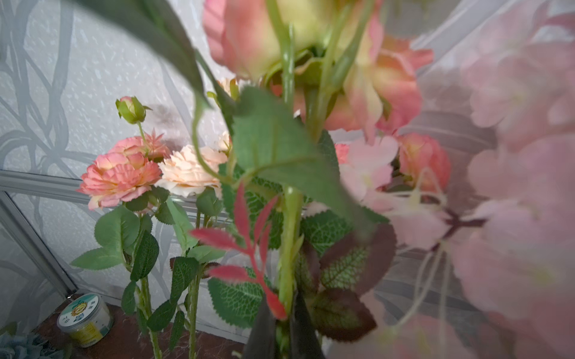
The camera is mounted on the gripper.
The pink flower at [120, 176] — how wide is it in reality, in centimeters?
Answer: I'd estimate 5 cm.
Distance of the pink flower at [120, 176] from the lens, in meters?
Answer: The camera is 0.20 m from the pink flower at [120, 176].
